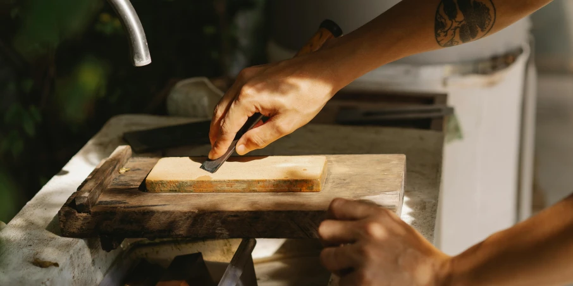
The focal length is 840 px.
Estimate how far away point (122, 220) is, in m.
0.739
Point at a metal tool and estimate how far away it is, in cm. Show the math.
Location: (252, 120)
Edges: (208, 171), (333, 21)
Size in pixels = sqrt((333 - 208)^2 + (171 - 21)^2) = 195 px
Real size ≈ 20.0 cm
Distance from the camera = focal length * real size / size in pixels = 840 * 20.0 / 195 = 86.2 cm
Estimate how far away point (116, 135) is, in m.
1.010
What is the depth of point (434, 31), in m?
0.817
